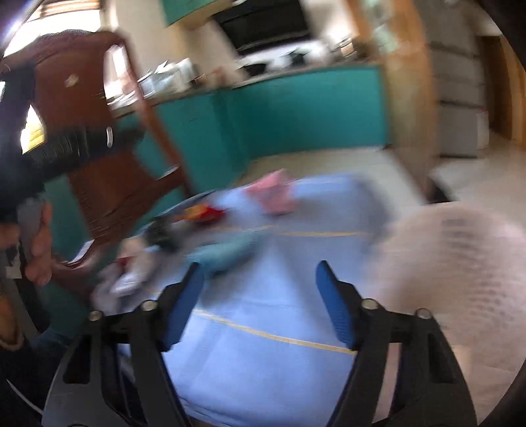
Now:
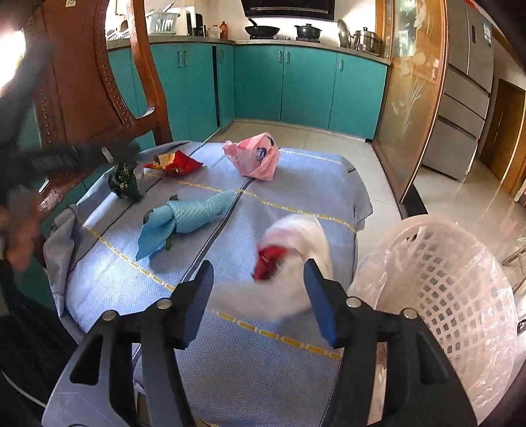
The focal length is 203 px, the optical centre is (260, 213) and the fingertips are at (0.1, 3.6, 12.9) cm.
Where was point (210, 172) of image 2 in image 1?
[237, 215]
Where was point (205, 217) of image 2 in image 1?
[239, 253]
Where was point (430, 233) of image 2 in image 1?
[446, 221]
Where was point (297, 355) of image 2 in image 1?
[324, 357]
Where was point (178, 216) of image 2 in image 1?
[214, 257]
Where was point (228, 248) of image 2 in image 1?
[262, 276]
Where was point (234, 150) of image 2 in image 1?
[252, 192]
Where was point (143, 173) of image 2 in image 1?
[176, 226]
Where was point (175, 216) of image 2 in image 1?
[212, 257]
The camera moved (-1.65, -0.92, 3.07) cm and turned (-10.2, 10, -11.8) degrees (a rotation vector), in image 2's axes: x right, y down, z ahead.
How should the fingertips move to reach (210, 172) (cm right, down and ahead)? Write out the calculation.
Match in image 1: (237, 215)
Lens distortion: small
With the camera's turn undone = (237, 215) rotated by (10.2, -10, 11.8) degrees = (203, 169)
Shift in x = 203 - 210 = -7 px, too small to triangulate
Depth by eye ≈ 32.9 cm
Right of the camera ≈ -8.3 cm
Down from the camera ≈ -6.8 cm
Offset = (right, down, depth) - fingertips = (-8.3, -6.8, 32.9) - (0.1, 3.6, 12.9) = (-8.4, -10.4, 20.0) cm
Would closing now pinch that exact spot? no
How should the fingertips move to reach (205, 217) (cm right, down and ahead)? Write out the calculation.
Match in image 1: (239, 253)
Lens distortion: small
With the camera's turn undone = (239, 253) rotated by (10.2, -10, 11.8) degrees = (199, 208)
Shift in y = 208 - 217 = -9 px, too small to triangulate
Depth by eye ≈ 23.1 cm
Right of the camera = (x - centre x) * depth / focal length = (205 - 260) * 23.1 / 203 = -6.3 cm
Down from the camera = (y - centre y) * depth / focal length = (217 - 213) * 23.1 / 203 = 0.5 cm
Offset = (right, down, depth) - fingertips = (-6.3, 0.5, 23.1) - (0.1, 3.6, 12.9) = (-6.4, -3.1, 10.2) cm
Would closing now pinch that exact spot? no
